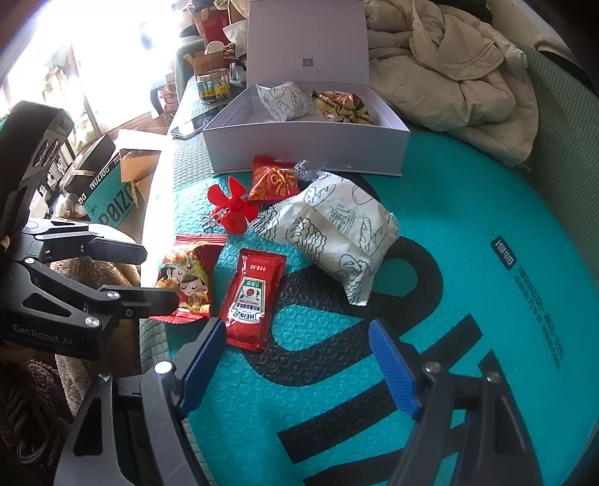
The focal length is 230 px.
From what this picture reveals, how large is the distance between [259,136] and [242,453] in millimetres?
272

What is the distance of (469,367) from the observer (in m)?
0.127

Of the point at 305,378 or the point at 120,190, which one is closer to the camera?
the point at 305,378

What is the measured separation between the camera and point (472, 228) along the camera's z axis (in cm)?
20.2

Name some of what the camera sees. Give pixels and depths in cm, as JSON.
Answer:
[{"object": "large white bread packet", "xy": [336, 227], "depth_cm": 15.1}, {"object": "red cartoon snack packet", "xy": [185, 277], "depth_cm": 15.2}, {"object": "Heinz ketchup sachet", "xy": [251, 298], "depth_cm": 15.9}, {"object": "white printed packet", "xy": [285, 98], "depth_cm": 29.0}, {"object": "gold-brown packet", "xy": [341, 107], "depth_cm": 26.5}, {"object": "red fan keychain", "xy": [231, 205], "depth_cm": 18.4}]

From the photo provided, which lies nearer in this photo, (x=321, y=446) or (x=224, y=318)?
(x=321, y=446)

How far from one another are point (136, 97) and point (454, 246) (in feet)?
8.900

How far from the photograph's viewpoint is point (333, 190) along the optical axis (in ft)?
0.535

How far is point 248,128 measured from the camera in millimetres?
204

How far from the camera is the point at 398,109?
331 millimetres

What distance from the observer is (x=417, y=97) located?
0.984ft

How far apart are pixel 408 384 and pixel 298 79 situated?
44.9 cm

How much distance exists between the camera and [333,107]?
275 millimetres

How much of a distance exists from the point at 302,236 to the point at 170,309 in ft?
0.333

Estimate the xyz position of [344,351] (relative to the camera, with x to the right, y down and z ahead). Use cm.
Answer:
(3.2, 6.3, 14.5)

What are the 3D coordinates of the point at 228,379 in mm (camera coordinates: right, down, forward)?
(-46, 80, 133)

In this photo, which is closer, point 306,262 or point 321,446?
point 321,446

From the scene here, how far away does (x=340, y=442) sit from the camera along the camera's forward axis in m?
0.110
